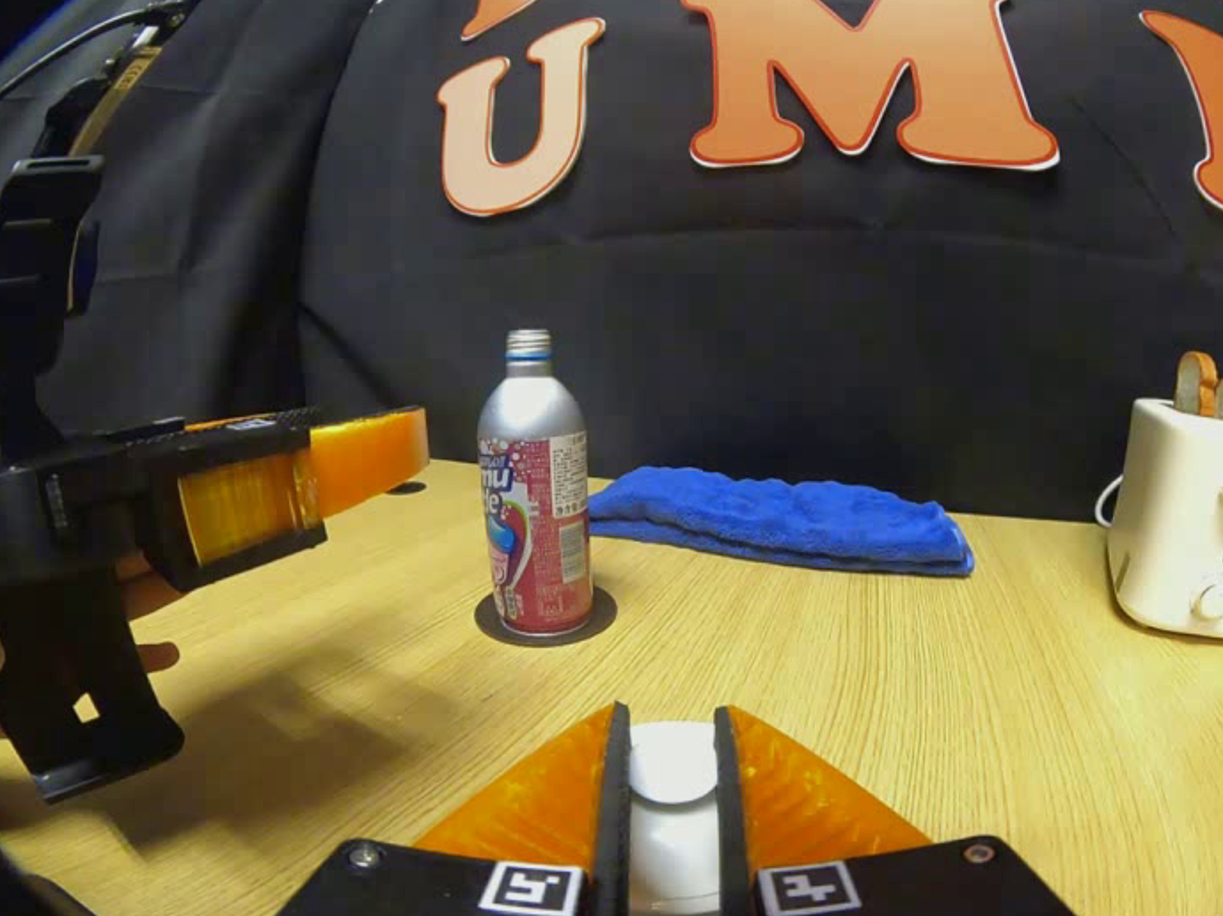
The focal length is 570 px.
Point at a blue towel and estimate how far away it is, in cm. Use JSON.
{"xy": [822, 526], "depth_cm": 46.8}
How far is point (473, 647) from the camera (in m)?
0.33
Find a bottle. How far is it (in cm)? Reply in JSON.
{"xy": [529, 419], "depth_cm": 30.4}
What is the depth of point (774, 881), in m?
0.07
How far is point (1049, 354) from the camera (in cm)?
42.4
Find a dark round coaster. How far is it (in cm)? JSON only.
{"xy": [600, 620], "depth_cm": 36.8}
